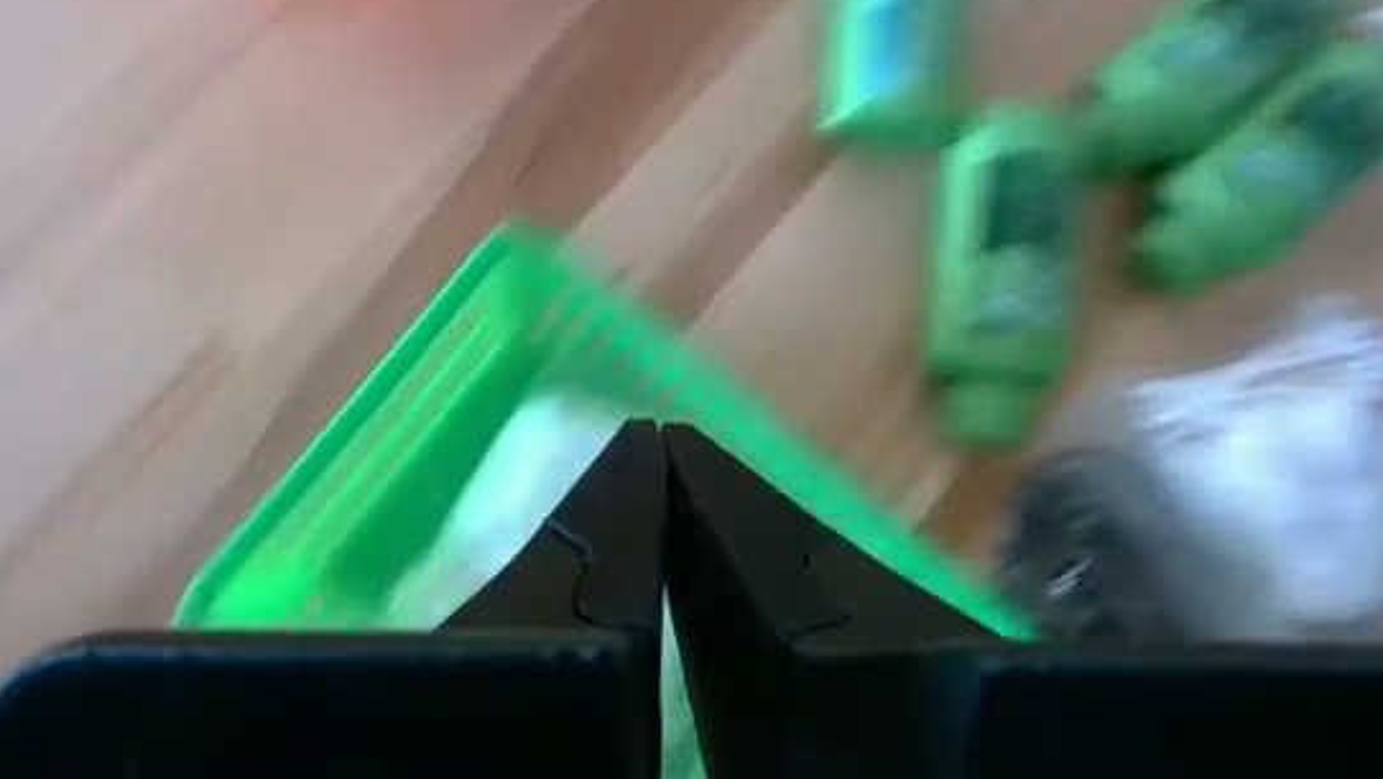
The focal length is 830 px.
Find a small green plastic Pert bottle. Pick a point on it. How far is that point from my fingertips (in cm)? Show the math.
Where the fingertips would meet: pixel (653, 470), depth ≈ 11.0 cm
Small green plastic Pert bottle: pixel (1006, 251), depth ≈ 23.1 cm
Forward = object depth - fingertip depth = 23.1 - 11.0 = 12.1 cm
Right of the fingertips ≈ 11.1 cm
Down from the fingertips ≈ -4.0 cm
Total distance = √(forward² + right² + down²) = √(12.1² + 11.1² + (-4.0)²) = 16.9 cm
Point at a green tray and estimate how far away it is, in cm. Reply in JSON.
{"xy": [529, 328], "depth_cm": 23.5}
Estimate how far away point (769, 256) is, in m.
0.249
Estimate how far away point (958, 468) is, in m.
0.245
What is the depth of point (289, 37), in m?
0.246
